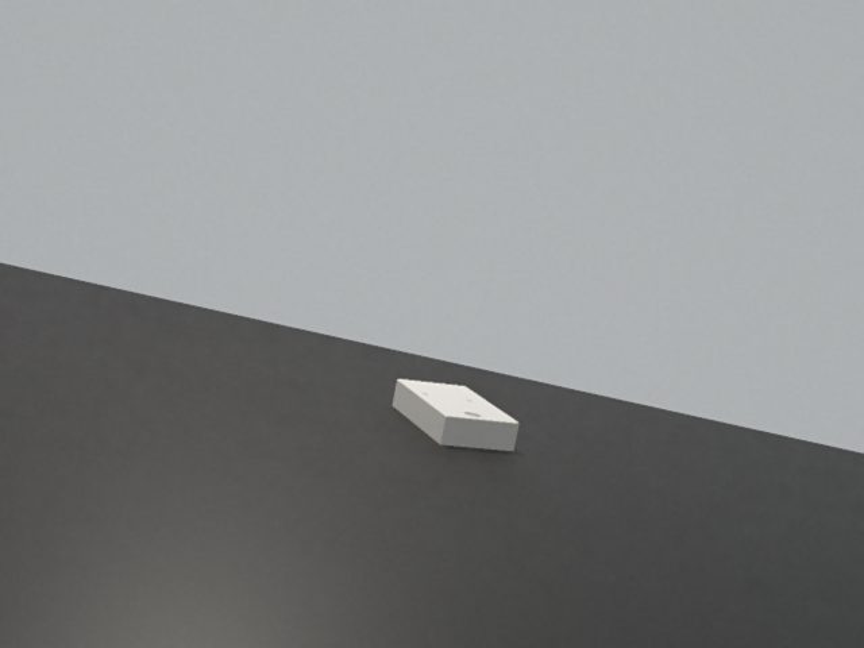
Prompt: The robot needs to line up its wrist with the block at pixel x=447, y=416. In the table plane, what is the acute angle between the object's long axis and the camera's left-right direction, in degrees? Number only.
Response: 69

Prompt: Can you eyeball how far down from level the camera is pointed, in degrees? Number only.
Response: 9

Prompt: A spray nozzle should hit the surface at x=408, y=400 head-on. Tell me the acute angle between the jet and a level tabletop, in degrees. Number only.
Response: 0

